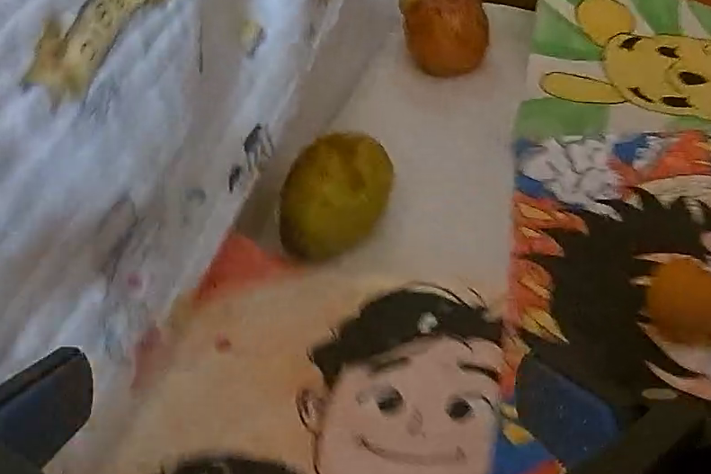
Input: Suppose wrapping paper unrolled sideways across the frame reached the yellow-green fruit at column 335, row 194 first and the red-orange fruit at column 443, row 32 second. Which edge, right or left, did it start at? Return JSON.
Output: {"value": "left"}
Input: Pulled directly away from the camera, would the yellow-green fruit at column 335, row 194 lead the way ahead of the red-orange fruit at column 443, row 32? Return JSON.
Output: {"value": "no"}
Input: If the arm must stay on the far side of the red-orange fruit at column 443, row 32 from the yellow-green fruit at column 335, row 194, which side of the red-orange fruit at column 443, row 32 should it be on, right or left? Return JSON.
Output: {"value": "right"}
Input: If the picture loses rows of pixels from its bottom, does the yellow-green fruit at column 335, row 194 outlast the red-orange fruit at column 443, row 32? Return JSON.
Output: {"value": "no"}
